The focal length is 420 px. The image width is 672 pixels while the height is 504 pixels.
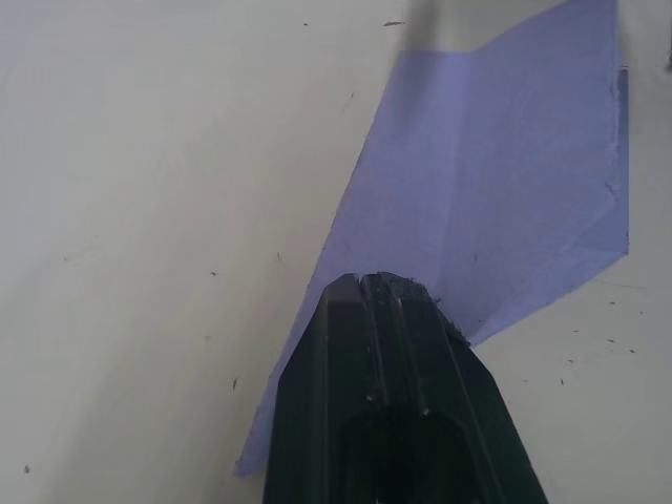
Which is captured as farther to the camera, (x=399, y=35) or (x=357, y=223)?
(x=399, y=35)

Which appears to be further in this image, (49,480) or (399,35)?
(399,35)

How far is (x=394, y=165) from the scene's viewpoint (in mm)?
115

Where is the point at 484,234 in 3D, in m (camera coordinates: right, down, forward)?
(0.035, -0.004, 0.098)

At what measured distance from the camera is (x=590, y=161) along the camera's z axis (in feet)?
0.318

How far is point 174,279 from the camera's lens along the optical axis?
4.12 inches

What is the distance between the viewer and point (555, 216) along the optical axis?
92 millimetres

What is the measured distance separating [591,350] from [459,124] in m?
0.070

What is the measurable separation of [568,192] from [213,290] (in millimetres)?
87

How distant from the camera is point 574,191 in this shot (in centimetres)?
9.3

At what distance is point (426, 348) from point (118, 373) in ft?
0.232

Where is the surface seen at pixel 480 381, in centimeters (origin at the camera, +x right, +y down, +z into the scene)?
(2.2, 2.0, 6.4)

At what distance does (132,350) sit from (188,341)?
0.51 inches

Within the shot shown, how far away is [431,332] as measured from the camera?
67mm

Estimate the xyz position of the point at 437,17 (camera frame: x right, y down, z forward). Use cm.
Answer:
(3.9, -9.0, 15.8)

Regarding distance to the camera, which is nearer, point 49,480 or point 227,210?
point 49,480

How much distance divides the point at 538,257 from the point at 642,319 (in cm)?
2.9

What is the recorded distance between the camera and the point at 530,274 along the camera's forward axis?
8.7cm

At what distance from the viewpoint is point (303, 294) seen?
9.9 cm

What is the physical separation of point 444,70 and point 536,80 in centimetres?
2.9

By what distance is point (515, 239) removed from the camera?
3.65 inches
